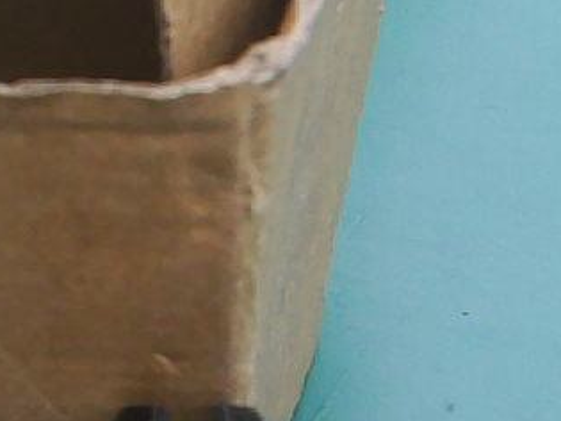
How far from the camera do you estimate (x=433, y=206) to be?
0.992 ft

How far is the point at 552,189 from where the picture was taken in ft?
0.99

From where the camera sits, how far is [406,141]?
0.31 meters

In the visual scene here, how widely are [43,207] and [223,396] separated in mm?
38

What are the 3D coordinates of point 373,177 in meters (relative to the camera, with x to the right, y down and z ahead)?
(0.031, -0.011, 0.308)

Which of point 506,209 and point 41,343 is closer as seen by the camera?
point 41,343

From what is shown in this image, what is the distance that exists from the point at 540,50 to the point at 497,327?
10.6 centimetres

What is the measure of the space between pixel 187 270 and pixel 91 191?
0.01 metres

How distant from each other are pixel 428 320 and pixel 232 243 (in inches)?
7.77

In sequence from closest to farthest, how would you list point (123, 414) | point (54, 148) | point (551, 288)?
1. point (54, 148)
2. point (123, 414)
3. point (551, 288)

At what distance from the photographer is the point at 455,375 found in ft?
0.91

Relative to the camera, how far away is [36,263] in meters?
0.10

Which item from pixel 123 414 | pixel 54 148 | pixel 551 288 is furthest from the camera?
pixel 551 288

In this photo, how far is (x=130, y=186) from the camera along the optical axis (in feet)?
0.30

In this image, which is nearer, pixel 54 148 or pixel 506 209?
pixel 54 148

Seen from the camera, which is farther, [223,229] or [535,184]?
[535,184]

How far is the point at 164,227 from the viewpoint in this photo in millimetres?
94

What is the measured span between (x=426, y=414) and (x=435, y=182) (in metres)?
0.08

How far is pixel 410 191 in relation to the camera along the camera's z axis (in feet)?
1.00

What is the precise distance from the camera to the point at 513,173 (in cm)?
30.6

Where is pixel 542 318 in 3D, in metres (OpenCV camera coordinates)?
(0.080, 0.034, 0.283)

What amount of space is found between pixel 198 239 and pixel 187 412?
1.23 inches

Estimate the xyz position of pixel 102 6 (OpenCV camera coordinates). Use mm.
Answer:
(-20, -23, 99)
